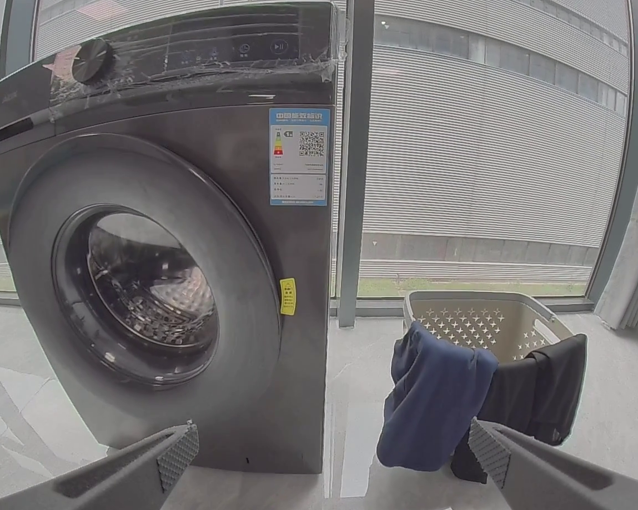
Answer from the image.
1. Report the depth value at the surface at (351,372). Use m.
0.897 metres
2. Report the depth value at the surface at (421,508). Use m.
0.459 metres
3. Report the depth value at the surface at (337,440). Use m.
0.645 metres
4. Report the depth value at the surface at (349,464). Use m.
0.579 metres
5. Report the depth value at the surface at (421,494). Use m.
0.489 metres
6. Report the depth value at the surface at (141,119). Use m.
0.298 metres
7. Estimate how far from the lens the surface at (278,150) is. Use m.
0.315 metres
8. What is the true 3D distance from the surface at (421,494) to the surface at (337,440), in m?
0.245 metres
